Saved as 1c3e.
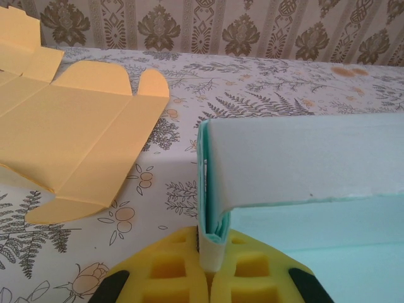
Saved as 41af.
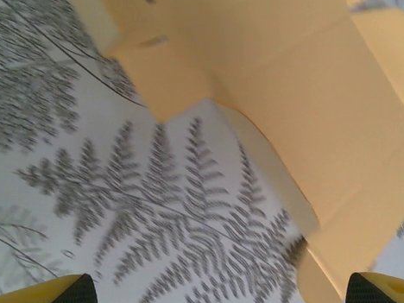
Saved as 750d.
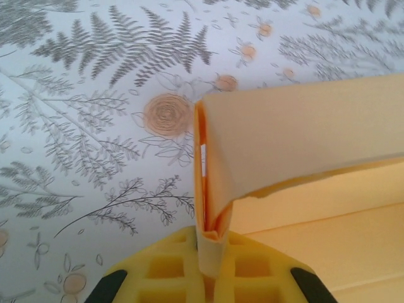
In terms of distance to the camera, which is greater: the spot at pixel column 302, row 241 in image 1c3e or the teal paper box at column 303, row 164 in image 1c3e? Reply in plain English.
Looks like the spot at pixel column 302, row 241 in image 1c3e.
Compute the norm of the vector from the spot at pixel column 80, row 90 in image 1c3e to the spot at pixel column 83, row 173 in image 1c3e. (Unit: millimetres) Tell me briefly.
Approximately 133 millimetres.
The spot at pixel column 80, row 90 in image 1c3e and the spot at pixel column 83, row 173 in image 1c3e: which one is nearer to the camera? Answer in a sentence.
It looks like the spot at pixel column 83, row 173 in image 1c3e is nearer.
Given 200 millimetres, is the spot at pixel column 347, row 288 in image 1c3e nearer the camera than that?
Yes
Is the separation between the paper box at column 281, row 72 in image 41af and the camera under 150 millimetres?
No
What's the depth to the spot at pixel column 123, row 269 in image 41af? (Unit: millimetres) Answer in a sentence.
The spot at pixel column 123, row 269 in image 41af sits about 156 millimetres away.
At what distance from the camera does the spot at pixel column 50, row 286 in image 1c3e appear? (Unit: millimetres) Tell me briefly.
Maybe 132 millimetres.
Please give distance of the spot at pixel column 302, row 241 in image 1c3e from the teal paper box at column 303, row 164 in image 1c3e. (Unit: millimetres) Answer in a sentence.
I get 98 millimetres.
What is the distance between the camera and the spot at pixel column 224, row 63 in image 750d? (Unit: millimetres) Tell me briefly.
220 millimetres, roughly.
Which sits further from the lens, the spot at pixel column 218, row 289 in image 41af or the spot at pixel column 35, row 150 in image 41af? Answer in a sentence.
That's the spot at pixel column 218, row 289 in image 41af.
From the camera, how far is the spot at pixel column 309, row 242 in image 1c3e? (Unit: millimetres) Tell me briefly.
Looks like 144 millimetres.
